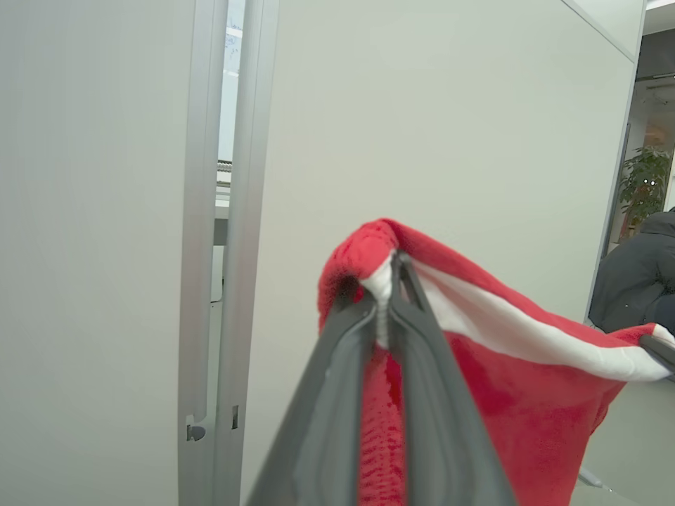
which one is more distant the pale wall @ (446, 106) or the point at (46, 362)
The pale wall @ (446, 106)
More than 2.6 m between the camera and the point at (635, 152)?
Yes
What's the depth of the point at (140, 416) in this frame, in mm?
413 mm
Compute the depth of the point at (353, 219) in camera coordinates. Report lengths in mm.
499 mm
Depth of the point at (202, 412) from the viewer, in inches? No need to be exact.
18 in
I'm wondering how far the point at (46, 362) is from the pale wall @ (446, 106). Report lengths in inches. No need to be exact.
24 in
